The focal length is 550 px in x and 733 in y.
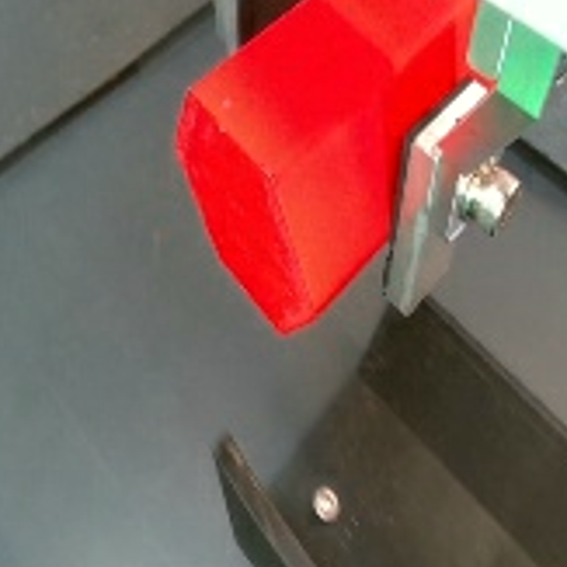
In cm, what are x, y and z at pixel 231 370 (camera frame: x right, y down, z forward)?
(-2.4, 3.1, 25.7)

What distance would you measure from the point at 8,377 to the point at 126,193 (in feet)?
0.313

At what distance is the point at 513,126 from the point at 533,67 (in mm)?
14

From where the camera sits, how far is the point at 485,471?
21.8cm

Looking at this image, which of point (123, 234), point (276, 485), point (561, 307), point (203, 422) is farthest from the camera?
point (123, 234)

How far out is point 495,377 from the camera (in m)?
0.213

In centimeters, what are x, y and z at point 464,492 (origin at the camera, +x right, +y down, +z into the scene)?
(7.6, 6.5, 22.3)

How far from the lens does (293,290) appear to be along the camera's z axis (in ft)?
0.406

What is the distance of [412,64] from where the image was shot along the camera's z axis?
12.2 centimetres

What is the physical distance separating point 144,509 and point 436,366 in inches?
5.17

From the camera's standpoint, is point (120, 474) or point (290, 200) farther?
point (120, 474)

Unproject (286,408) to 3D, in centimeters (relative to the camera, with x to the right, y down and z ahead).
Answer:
(0.2, 4.3, 24.8)

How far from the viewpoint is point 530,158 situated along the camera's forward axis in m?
0.313

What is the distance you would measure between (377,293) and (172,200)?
0.388 ft

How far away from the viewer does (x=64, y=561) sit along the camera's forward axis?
22.1 cm

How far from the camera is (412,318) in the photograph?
0.758ft

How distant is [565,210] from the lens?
297mm

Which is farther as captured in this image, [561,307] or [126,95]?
[126,95]

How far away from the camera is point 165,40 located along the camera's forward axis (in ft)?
1.157

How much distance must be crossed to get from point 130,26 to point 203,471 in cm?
21.4

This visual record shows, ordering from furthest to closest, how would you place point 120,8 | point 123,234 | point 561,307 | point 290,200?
point 120,8
point 123,234
point 561,307
point 290,200

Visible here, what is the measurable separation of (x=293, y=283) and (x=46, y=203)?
226 millimetres

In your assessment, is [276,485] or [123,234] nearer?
[276,485]
